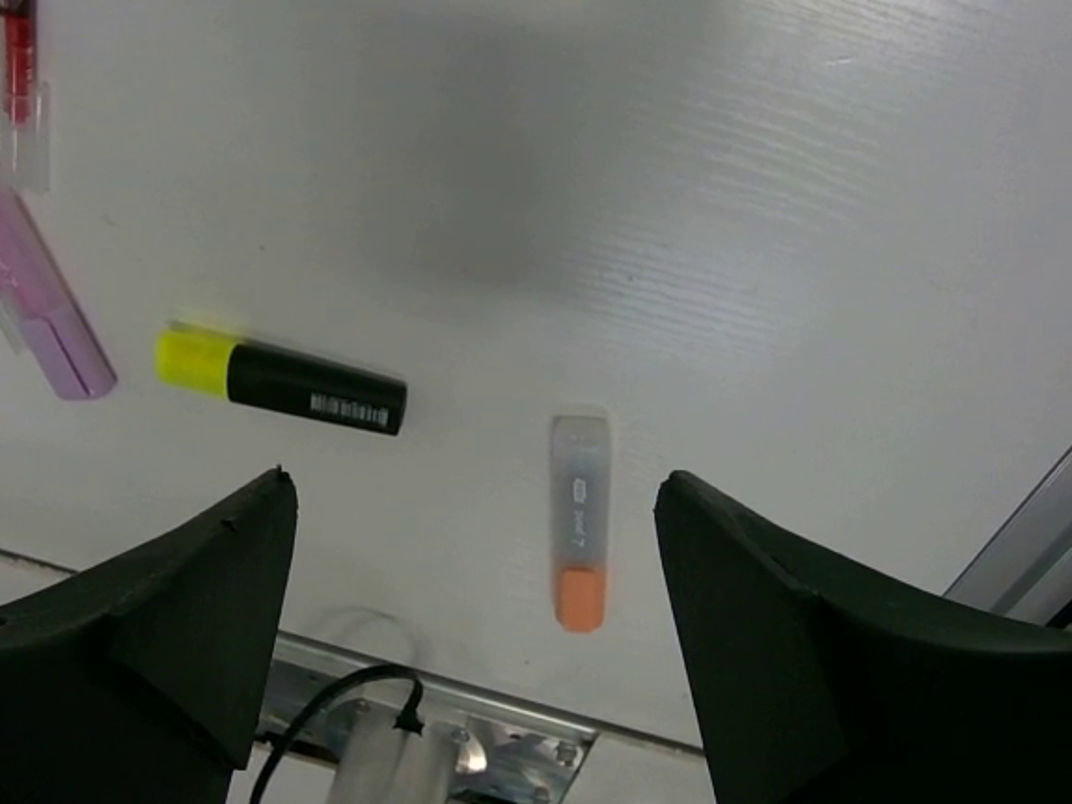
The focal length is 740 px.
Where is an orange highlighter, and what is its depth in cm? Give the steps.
Position in the image: (580, 521)
Edge pixels: (550, 523), (608, 523)
Apparent size = 608 - 550 = 58 px
Real size ≈ 2.6 cm
Distance from the camera = focal length * real size / apparent size = 740 * 2.6 / 58 = 33.2 cm
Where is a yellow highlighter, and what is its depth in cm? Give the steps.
Position in the image: (280, 381)
Edge pixels: (156, 346), (404, 415)
Apparent size = sqrt((404 - 156)^2 + (415 - 346)^2) = 257 px
Real size ≈ 10.7 cm
Distance from the camera = focal length * real size / apparent size = 740 * 10.7 / 257 = 30.8 cm
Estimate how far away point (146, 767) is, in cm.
8.2
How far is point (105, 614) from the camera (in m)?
0.08
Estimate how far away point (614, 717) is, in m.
0.41
